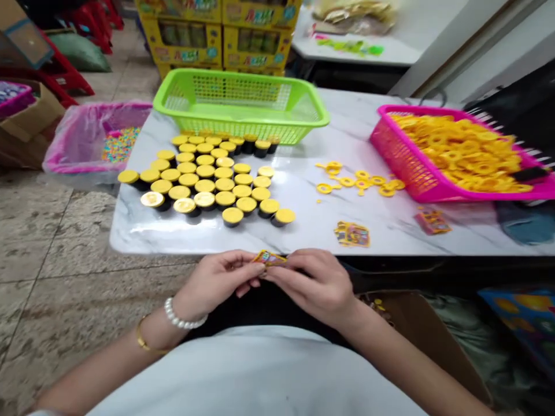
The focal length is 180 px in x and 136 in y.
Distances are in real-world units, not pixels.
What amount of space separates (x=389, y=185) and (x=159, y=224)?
476 millimetres

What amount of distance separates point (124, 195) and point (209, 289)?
25.7 cm

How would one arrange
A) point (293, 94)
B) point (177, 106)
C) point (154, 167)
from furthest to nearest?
point (293, 94)
point (177, 106)
point (154, 167)

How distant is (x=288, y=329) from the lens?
0.314 m

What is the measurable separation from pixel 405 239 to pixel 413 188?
0.506 feet

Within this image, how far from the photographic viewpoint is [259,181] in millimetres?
311

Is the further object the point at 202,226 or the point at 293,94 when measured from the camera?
the point at 293,94

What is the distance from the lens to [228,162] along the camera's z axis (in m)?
0.317

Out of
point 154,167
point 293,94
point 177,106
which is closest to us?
point 154,167

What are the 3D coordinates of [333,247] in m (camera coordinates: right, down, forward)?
(0.090, 0.088, 0.327)

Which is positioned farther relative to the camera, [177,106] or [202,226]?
[177,106]

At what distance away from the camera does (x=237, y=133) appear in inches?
14.89

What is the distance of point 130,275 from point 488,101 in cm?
149.3

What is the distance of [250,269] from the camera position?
0.229 meters

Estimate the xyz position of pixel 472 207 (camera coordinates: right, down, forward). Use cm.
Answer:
(42.7, -0.1, 49.1)

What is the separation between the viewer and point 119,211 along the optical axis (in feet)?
0.848

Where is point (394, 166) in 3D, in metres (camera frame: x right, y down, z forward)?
(0.261, -0.126, 0.472)

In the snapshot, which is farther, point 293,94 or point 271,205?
point 293,94

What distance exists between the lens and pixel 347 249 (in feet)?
1.091

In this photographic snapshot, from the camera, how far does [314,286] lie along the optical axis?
0.674 feet

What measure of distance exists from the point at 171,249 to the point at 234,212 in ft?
0.406

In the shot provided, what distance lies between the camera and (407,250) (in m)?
0.370

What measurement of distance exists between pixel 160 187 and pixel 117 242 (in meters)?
0.131
